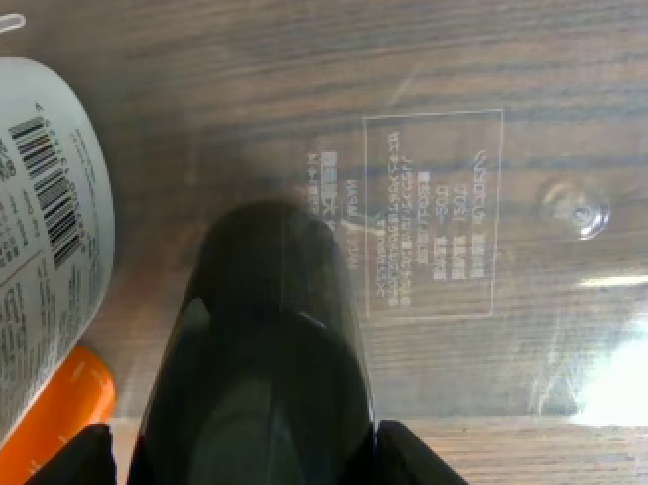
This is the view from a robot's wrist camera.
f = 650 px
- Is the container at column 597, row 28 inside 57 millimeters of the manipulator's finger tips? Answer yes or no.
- No.
